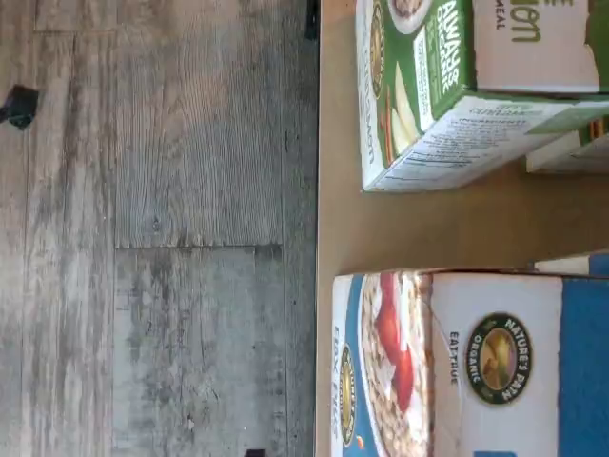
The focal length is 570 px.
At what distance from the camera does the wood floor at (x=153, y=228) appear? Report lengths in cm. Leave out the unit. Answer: 45.7
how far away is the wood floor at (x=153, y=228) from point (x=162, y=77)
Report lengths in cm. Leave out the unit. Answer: 12.4
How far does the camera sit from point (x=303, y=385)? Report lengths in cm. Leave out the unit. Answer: 44.9
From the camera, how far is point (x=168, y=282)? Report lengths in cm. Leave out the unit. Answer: 45.3
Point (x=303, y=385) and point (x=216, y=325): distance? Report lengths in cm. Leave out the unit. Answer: 8.2
